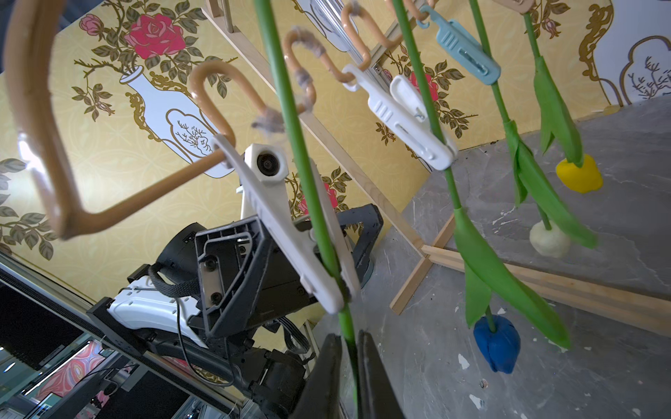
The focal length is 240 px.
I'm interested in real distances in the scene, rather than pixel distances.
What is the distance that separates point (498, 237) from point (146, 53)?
3.014 feet

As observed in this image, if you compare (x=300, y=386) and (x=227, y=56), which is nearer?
(x=300, y=386)

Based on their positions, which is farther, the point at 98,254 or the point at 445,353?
the point at 98,254

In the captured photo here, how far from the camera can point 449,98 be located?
2.280 ft

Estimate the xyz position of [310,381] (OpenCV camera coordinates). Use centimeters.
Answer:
(-0.9, 4.6, 6.8)

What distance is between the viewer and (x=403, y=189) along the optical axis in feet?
2.707

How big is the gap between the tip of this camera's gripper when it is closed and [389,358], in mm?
397

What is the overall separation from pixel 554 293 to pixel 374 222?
10.52 inches

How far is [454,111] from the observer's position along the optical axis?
28.35 inches

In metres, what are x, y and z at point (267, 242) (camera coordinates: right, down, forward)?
(-0.042, 0.017, 0.133)

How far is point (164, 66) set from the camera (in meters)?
0.622

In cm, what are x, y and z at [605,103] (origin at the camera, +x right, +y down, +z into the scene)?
(52.7, -20.2, 47.1)

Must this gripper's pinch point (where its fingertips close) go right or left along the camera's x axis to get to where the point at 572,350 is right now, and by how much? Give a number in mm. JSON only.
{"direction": "right", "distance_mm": 254}

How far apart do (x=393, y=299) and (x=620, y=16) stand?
59.3 centimetres

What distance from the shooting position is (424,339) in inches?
15.87

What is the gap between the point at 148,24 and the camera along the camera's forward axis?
60.9 centimetres

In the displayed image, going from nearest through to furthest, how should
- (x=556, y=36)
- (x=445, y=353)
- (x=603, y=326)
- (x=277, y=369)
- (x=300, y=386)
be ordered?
(x=300, y=386) < (x=603, y=326) < (x=445, y=353) < (x=277, y=369) < (x=556, y=36)

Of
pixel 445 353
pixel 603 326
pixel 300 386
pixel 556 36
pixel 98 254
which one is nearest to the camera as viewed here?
pixel 300 386

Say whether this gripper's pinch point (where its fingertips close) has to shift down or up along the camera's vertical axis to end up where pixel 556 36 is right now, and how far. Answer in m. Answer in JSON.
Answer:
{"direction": "up", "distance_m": 0.364}

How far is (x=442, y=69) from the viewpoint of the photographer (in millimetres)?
645

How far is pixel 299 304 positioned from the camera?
17.3cm

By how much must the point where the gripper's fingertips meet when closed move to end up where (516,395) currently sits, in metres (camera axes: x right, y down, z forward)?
(0.198, 0.147, 0.175)

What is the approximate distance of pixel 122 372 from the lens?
2.384 feet

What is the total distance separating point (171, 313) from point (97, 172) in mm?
476

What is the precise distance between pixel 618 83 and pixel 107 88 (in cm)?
110.9

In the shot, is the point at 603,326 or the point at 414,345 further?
the point at 414,345

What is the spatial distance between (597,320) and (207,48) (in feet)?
3.066
